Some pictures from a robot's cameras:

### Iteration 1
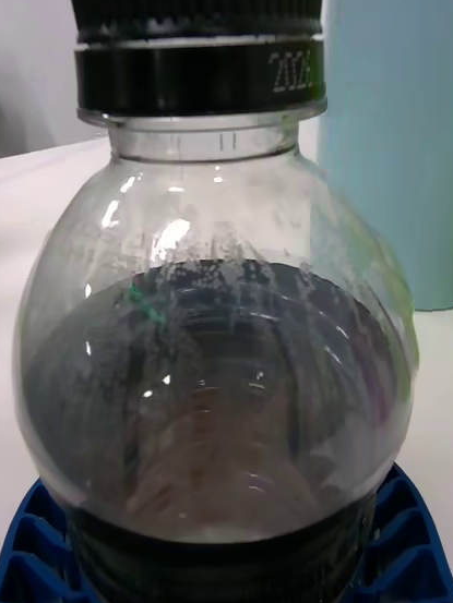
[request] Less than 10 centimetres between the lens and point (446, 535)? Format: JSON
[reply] {"estimate": false}
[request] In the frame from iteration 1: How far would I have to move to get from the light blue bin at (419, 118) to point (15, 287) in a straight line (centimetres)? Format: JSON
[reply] {"estimate_cm": 33.3}
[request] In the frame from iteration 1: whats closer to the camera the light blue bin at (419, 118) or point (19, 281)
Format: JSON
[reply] {"estimate": "light blue bin at (419, 118)"}

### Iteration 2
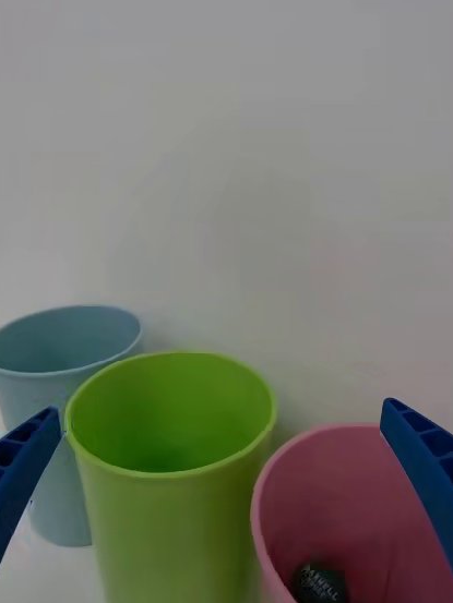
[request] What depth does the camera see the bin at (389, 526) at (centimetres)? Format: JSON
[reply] {"estimate_cm": 32.7}
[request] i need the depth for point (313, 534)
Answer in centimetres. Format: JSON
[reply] {"estimate_cm": 33.2}
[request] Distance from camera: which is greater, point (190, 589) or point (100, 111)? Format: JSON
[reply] {"estimate": "point (100, 111)"}
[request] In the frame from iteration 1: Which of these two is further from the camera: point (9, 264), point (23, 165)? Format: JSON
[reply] {"estimate": "point (23, 165)"}
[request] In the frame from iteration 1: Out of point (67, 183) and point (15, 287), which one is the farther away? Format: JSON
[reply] {"estimate": "point (67, 183)"}
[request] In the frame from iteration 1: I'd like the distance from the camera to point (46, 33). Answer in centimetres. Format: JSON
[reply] {"estimate_cm": 100.5}
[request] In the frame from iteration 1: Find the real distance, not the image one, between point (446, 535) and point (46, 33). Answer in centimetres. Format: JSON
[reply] {"estimate_cm": 123.0}
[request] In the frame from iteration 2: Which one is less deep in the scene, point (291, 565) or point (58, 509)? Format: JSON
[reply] {"estimate": "point (291, 565)"}
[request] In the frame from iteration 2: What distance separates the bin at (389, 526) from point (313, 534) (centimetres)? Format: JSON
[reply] {"estimate_cm": 5.7}
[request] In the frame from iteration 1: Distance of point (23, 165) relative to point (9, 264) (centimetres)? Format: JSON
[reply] {"estimate_cm": 36.2}
